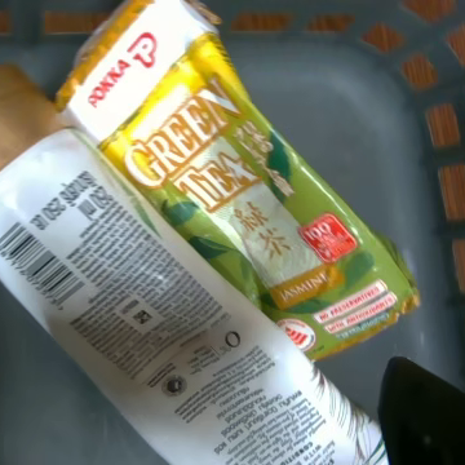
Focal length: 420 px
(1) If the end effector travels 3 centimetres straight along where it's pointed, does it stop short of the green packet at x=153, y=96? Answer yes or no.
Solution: Yes.
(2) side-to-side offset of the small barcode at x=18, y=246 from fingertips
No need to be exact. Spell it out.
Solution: Four centimetres to the left.
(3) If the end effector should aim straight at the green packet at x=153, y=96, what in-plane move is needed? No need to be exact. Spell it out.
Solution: Zero centimetres to the left, five centimetres up.
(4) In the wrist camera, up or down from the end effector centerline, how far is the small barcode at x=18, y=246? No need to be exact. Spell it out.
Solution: Two centimetres up.
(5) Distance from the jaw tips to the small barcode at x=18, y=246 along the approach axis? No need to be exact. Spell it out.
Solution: Three centimetres.
